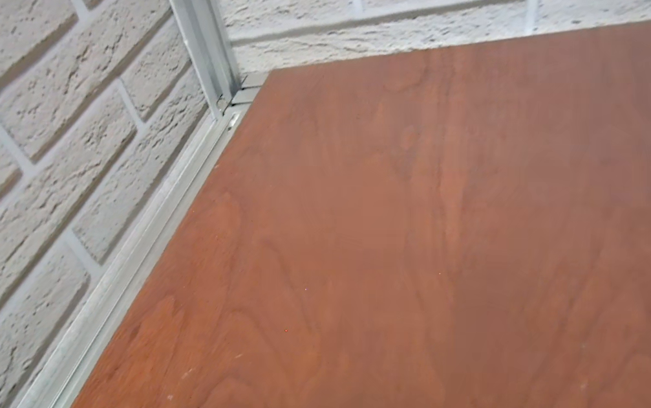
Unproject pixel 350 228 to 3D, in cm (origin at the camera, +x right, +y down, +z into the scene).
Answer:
(1.4, 1.6, 27.6)

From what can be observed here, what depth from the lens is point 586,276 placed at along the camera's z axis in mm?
219

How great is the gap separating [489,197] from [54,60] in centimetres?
30.2

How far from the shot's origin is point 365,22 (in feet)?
1.440

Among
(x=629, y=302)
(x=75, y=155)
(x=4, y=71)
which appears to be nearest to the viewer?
(x=629, y=302)

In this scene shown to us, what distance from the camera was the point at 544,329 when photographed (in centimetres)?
20.3

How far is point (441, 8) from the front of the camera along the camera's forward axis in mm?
418

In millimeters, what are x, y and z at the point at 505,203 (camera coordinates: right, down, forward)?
(100, 2, 263)

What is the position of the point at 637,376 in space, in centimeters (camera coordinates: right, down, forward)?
(12.3, 6.6, 18.2)

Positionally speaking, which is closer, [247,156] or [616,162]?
[616,162]

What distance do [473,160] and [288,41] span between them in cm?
25.3

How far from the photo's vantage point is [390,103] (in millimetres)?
364

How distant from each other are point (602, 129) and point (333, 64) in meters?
0.224

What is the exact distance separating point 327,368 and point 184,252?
0.137 m

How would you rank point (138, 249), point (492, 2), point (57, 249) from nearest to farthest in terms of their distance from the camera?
point (57, 249), point (138, 249), point (492, 2)

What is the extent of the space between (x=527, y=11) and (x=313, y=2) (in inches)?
7.20

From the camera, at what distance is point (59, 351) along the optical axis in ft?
0.927

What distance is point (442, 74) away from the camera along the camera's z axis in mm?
373

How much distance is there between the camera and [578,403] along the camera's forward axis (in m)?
0.178

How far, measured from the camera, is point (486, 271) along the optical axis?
0.232 metres

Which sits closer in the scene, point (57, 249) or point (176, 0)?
point (57, 249)

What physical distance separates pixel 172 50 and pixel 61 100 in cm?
14.7

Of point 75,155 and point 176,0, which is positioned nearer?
point 75,155
